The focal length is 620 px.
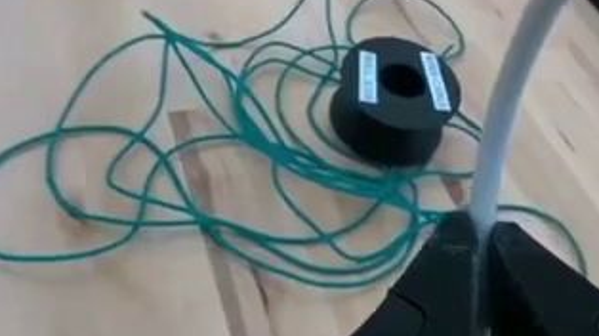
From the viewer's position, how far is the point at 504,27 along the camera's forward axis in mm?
448

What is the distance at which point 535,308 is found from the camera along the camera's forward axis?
0.069m

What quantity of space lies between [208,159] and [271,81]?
71mm

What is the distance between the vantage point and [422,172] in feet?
1.113

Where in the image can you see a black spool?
(392,96)

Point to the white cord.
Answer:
(483, 205)

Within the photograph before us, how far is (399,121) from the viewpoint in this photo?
31.5cm

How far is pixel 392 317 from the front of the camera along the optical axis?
0.225 feet

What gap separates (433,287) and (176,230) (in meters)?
0.243

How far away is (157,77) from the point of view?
1.210 feet

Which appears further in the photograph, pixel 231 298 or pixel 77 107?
pixel 77 107

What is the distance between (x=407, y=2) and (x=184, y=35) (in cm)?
16.4

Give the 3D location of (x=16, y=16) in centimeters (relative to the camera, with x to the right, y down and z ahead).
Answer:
(-15.9, -8.8, 38.7)

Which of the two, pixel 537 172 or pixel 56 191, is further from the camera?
pixel 537 172

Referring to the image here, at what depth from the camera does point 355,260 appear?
0.997 feet

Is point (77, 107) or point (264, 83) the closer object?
point (77, 107)

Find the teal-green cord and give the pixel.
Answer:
(193, 174)

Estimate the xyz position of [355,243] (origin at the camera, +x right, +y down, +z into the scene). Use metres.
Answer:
(0.029, 0.038, 0.311)

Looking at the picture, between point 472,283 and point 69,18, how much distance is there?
0.366 m

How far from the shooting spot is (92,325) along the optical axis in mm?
274
